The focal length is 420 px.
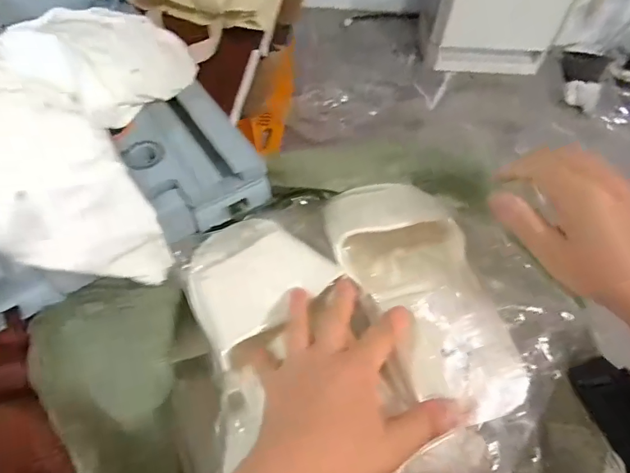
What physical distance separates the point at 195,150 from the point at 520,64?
2.15 meters

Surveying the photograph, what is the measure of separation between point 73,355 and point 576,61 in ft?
7.28

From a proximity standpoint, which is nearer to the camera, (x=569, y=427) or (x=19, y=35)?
(x=569, y=427)

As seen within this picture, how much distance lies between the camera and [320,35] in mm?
2054

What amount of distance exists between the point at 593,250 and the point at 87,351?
0.38 m

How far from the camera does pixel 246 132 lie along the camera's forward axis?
1.09 meters

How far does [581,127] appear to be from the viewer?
1.80 metres

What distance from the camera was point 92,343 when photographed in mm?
341

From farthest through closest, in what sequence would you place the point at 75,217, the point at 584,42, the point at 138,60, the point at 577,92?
the point at 584,42 > the point at 577,92 > the point at 138,60 > the point at 75,217

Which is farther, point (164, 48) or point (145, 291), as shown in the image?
point (164, 48)

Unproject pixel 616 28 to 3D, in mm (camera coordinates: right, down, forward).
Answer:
(1372, -947, 1893)

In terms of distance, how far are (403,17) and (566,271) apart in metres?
1.95

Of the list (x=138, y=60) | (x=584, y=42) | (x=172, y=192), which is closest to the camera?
(x=172, y=192)

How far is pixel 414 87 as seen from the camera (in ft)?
5.75

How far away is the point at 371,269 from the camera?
36.9 centimetres

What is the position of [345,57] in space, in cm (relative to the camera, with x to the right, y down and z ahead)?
(15.1, -89.9, 208.2)

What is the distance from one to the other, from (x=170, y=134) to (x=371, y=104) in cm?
122.4

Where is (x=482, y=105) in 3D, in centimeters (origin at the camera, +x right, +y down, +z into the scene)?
(73.3, -57.5, 182.3)

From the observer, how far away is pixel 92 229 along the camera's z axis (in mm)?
335

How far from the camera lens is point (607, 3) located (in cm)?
180.2

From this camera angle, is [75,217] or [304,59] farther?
[304,59]

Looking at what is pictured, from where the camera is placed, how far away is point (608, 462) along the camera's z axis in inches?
11.27
